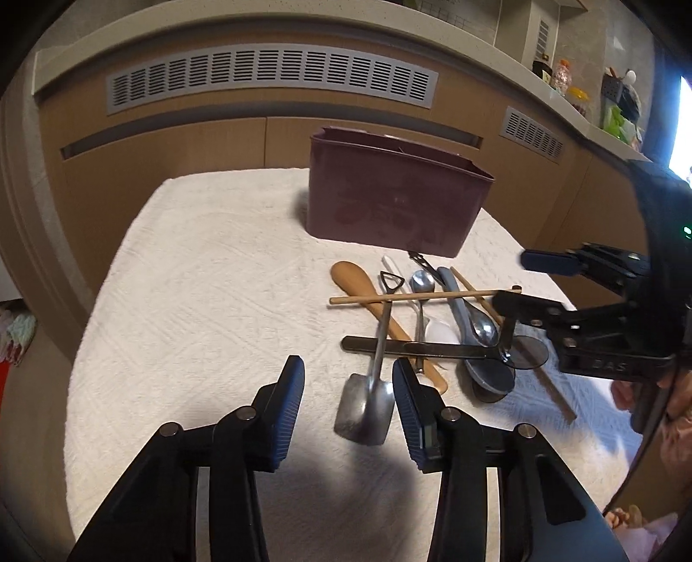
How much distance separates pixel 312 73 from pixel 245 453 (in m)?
0.469

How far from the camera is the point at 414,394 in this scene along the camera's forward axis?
0.293 ft

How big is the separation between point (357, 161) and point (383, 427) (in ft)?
0.683

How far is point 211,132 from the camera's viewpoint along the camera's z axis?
340 millimetres

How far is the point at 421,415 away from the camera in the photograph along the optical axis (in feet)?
0.254

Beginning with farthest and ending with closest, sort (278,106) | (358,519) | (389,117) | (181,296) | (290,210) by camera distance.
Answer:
(389,117) > (278,106) > (290,210) > (181,296) > (358,519)

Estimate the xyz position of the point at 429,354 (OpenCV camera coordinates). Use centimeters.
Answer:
(5.8, 4.4, 17.8)

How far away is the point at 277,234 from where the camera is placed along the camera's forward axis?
0.270 metres

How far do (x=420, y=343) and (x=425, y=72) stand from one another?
466mm

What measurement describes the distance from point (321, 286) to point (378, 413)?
11.6 cm

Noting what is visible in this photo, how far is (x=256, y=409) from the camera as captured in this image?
7.9 cm

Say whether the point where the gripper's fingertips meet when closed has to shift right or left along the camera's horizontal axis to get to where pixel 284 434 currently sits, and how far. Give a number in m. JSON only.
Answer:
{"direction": "left", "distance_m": 0.020}

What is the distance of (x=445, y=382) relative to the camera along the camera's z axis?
0.167m

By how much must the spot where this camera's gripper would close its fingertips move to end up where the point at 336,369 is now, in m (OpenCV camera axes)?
(-0.006, 0.016, 0.040)

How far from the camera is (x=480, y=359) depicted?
0.172 meters

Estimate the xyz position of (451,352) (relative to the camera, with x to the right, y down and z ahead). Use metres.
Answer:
(0.075, 0.044, 0.178)

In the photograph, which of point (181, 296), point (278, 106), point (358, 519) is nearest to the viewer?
point (358, 519)

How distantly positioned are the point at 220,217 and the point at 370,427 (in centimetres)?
26.9

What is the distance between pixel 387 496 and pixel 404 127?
53.3 cm

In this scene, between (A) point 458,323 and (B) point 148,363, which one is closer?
(B) point 148,363

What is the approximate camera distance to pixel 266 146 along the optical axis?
15.35 inches

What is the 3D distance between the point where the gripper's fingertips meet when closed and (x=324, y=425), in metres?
0.047

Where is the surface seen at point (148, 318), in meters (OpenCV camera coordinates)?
(-0.157, 0.021, 0.167)

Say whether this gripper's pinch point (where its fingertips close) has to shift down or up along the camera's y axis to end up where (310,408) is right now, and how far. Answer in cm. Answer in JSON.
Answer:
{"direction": "down", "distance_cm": 3.5}

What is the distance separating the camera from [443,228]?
26.3 cm

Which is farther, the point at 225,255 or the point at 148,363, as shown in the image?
the point at 225,255

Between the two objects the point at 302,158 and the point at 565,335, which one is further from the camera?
the point at 302,158
